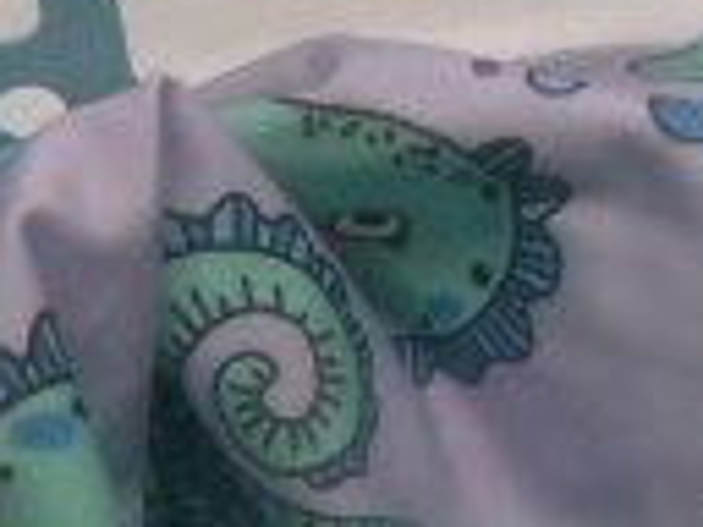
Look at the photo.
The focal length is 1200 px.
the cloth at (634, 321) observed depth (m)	0.13
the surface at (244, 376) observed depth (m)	0.12
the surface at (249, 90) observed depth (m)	0.13
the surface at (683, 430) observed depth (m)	0.13
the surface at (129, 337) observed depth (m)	0.12
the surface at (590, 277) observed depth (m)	0.13
